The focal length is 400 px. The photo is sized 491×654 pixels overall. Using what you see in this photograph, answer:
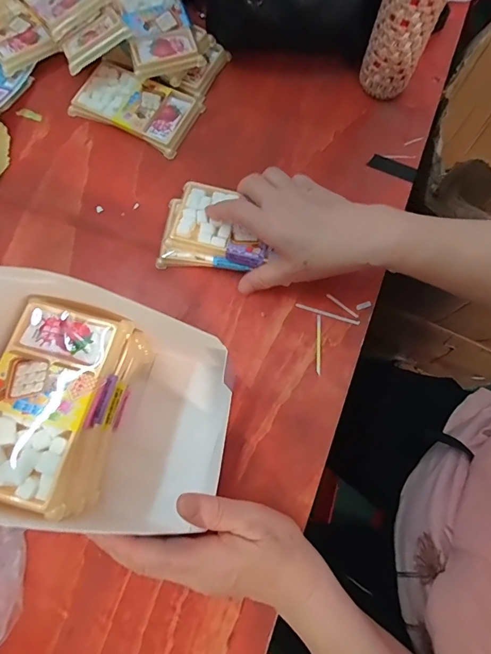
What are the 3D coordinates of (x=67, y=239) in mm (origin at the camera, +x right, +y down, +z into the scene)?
(-186, -92, 415)

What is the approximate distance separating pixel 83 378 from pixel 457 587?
0.994ft

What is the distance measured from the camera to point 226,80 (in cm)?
47.0

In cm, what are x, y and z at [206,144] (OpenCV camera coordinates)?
(-4.4, -20.7, 44.8)

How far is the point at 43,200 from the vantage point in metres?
0.431

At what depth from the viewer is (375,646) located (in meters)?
0.285

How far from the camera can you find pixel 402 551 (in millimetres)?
397

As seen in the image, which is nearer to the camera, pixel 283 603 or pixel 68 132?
pixel 283 603

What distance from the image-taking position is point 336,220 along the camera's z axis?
1.063 feet

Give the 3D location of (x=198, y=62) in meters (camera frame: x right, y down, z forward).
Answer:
(-0.052, -0.293, 0.438)

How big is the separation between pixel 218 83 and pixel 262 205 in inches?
8.44

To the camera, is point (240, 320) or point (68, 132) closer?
point (240, 320)

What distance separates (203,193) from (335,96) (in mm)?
208

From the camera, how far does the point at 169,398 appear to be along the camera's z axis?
0.372 meters

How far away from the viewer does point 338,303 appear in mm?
399

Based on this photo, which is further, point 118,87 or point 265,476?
point 118,87

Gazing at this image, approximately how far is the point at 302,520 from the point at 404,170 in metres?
0.378

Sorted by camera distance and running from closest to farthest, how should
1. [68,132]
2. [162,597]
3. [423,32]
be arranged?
[162,597] < [423,32] < [68,132]

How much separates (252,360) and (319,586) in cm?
19.1

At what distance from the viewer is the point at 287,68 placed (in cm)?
46.4

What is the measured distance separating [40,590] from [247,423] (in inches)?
8.72

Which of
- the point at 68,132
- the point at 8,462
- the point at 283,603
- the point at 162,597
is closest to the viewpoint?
the point at 8,462

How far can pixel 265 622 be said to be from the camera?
32.6 cm
